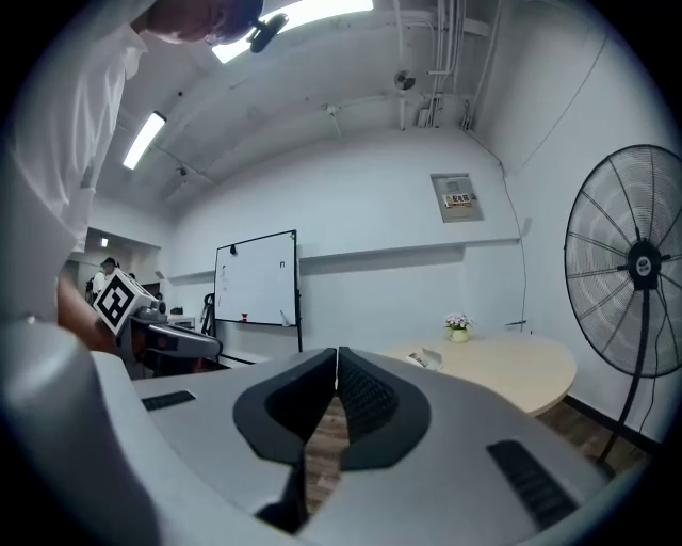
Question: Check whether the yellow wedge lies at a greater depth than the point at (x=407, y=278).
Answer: Not in frame.

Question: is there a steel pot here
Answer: No.

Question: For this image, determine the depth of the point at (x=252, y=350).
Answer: Around 1.71 meters.

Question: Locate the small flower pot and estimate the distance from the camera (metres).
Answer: (x=457, y=325), 0.82 meters

